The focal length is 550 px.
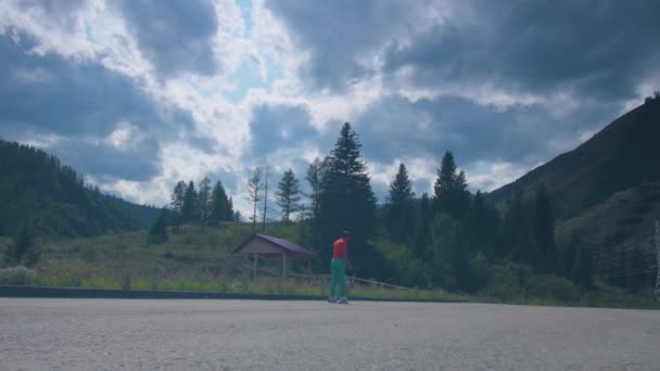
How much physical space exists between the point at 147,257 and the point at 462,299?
28647 millimetres

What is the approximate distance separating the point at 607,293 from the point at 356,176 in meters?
40.9

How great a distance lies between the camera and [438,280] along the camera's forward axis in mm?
50062

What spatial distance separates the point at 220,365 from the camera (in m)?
4.03

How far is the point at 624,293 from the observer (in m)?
75.0

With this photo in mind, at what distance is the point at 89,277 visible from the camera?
15.7 m

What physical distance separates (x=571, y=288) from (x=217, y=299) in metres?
51.3

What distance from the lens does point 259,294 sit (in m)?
16.6

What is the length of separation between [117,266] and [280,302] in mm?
7777

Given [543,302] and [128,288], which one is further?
[543,302]

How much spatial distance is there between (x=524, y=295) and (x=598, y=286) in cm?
3727

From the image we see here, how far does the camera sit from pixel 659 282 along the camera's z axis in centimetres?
5822

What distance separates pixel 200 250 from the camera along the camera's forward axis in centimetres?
5853

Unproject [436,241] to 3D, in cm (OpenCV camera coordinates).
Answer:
(1031, 539, 5312)

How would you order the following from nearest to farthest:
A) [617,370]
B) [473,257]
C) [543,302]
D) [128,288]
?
[617,370] < [128,288] < [543,302] < [473,257]

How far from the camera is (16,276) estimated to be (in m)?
13.0

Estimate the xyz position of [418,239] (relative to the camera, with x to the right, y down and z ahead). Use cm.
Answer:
(951, 578, 5922)

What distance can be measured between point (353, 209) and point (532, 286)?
21.6 m

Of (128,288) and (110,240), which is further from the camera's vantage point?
(110,240)

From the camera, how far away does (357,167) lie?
166 ft

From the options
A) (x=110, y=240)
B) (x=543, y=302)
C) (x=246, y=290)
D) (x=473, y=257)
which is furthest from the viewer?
(x=110, y=240)

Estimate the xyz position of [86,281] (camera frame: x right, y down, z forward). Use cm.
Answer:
(-638, 252, 1443)

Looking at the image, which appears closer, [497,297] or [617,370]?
[617,370]
